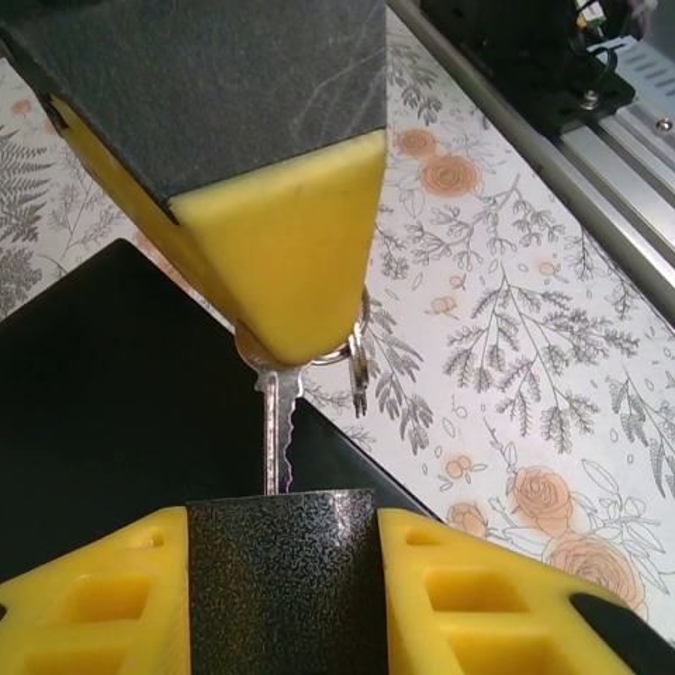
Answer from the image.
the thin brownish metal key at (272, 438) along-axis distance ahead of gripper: 1.0 cm
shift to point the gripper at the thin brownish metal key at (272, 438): 0.3 cm left; 1.4 cm up
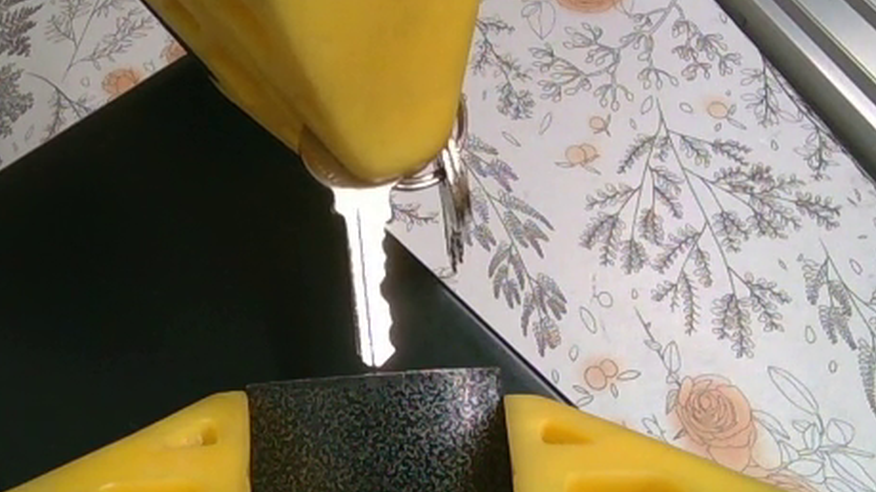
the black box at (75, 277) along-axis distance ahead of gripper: 3.1 cm
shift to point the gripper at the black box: 4.9 cm left; 0.2 cm up
